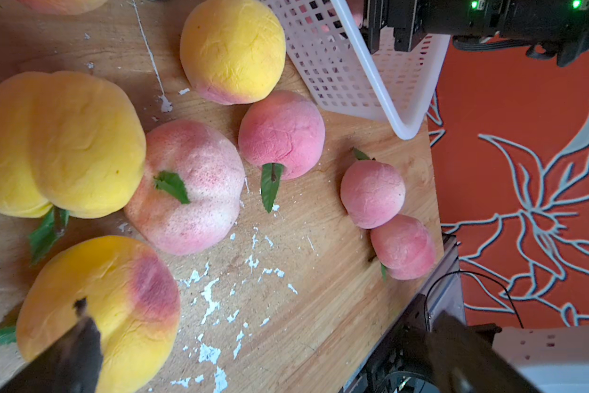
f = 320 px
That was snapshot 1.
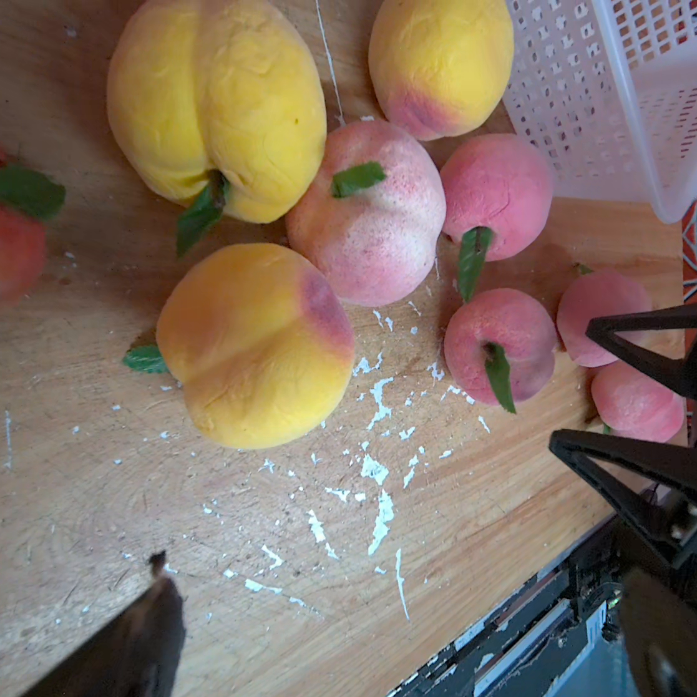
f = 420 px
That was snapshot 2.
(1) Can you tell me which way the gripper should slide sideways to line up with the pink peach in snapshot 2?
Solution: Right
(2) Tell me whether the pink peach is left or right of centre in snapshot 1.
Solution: Left
